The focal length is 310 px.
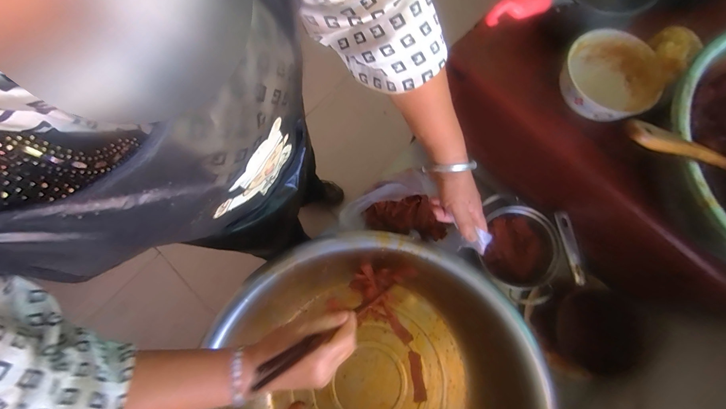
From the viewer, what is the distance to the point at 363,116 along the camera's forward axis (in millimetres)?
1287

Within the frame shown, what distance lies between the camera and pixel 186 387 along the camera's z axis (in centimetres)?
31.4

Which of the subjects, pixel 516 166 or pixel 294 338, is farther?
pixel 516 166

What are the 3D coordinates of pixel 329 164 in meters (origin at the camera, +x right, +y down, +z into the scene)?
(-0.143, -0.171, 1.346)

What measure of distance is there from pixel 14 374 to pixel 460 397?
65.6cm

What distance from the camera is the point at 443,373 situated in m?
0.636

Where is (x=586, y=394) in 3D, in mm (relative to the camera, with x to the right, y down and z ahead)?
(437, 371, 609)

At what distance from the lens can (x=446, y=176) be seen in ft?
1.351

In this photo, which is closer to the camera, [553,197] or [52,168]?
[52,168]

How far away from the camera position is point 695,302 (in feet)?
1.719

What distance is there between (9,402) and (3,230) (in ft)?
0.569

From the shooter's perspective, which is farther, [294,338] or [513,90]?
[513,90]

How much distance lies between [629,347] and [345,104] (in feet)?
3.686

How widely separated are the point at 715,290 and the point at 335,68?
46.61 inches

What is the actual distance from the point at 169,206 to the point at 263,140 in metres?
0.088

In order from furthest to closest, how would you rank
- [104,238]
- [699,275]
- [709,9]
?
1. [709,9]
2. [699,275]
3. [104,238]

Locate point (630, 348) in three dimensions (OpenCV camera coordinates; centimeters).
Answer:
(46.3, 24.9, 53.9)

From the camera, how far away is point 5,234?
166mm

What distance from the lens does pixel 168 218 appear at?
0.235 meters

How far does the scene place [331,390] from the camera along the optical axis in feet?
2.086

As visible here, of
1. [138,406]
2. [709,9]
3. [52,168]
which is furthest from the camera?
[709,9]

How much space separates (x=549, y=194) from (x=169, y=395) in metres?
0.650

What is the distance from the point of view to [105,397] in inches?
11.21
